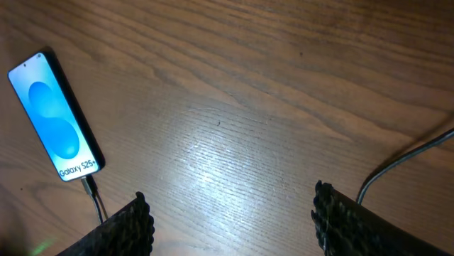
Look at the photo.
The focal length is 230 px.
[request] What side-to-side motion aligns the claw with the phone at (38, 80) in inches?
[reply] left 8.9
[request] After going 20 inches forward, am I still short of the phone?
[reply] nope
